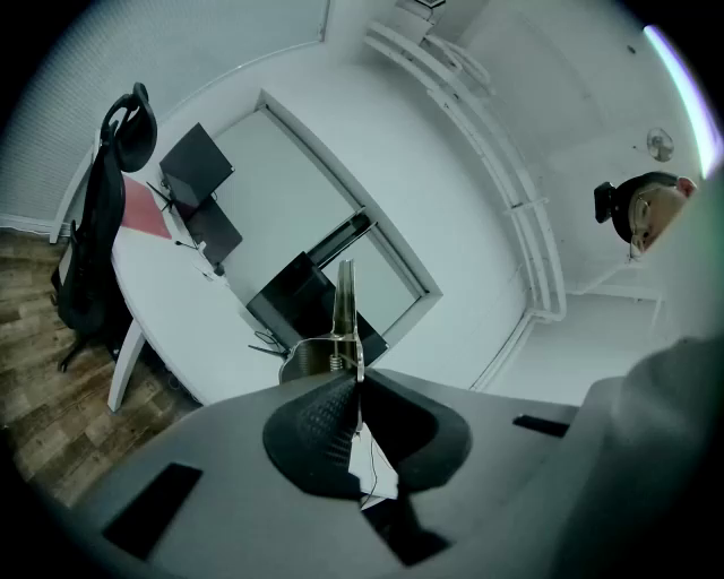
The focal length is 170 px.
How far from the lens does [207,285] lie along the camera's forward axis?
2.151 feet

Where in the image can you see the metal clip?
(344, 322)

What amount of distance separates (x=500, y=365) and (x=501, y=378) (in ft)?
0.59

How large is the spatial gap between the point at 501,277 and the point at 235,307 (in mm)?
2152

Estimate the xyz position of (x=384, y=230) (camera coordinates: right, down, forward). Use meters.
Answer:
(0.171, -0.421, 1.209)

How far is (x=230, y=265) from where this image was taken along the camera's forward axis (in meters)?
0.95

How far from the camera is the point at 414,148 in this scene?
3.608 ft

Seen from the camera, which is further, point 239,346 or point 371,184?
point 371,184

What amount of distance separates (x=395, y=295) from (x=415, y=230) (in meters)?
0.51

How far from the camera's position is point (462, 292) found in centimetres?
126.2

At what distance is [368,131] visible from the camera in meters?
1.00

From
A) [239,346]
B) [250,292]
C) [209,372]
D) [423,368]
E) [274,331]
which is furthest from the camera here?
[423,368]

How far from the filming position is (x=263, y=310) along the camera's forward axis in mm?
705

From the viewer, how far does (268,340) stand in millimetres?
804

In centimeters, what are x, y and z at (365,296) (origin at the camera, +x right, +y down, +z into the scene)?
(3.9, 6.9, 124.7)

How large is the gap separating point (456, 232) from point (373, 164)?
2.652ft

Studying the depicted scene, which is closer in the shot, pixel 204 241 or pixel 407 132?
pixel 204 241

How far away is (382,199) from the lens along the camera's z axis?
1.04 meters
